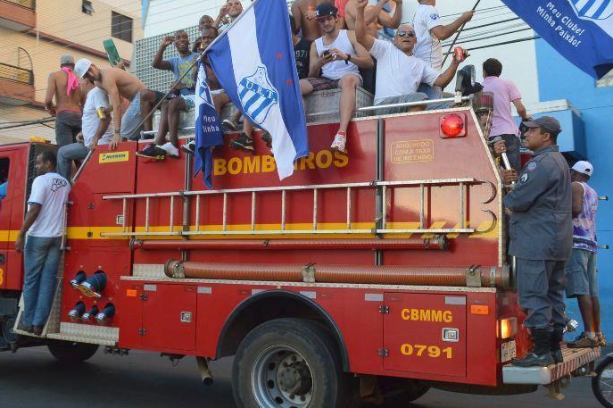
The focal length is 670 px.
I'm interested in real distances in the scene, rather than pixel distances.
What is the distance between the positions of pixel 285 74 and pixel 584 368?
3372mm

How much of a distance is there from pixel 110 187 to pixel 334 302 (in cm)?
278

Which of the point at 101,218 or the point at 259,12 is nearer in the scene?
the point at 259,12

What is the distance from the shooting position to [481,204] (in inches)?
190

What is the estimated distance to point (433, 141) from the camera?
504 cm

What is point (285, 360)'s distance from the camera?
541cm

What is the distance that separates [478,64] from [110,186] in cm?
1007

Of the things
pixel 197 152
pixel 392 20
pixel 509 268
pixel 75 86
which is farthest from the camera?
pixel 75 86

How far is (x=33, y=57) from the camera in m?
28.5

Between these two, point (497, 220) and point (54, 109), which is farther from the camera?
point (54, 109)

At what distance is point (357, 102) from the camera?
5.56m

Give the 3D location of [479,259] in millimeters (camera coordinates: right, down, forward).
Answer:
(1200, 383, 4792)

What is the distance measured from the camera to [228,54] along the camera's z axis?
572 centimetres

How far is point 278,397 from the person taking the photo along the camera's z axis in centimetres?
542

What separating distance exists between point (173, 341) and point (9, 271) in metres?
2.51

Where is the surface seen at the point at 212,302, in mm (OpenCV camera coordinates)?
(-802, 838, 5694)

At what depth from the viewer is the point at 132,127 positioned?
7393mm

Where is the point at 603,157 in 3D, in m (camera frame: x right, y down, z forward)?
(5.65, -0.90, 13.27)

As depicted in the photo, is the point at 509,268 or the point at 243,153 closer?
the point at 509,268

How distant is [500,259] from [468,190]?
1.72ft

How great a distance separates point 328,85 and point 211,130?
1.11 m

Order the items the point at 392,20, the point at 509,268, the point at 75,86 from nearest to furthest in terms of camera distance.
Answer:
the point at 509,268, the point at 392,20, the point at 75,86

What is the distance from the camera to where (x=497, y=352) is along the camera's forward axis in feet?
15.1
